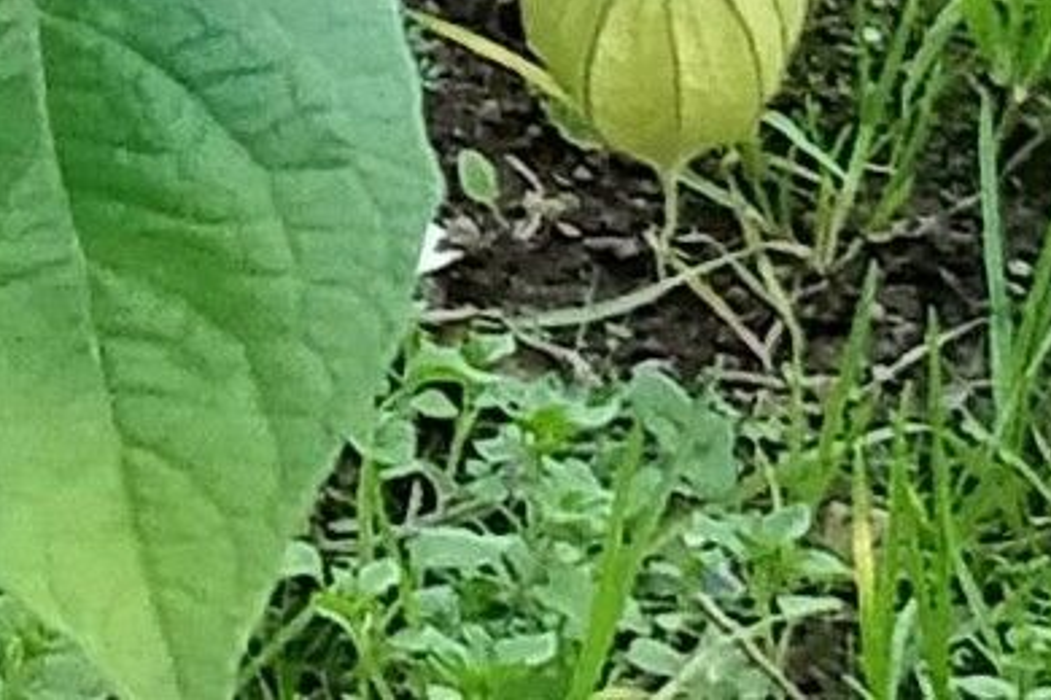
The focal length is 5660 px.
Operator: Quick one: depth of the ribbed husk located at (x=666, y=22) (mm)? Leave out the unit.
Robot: 701
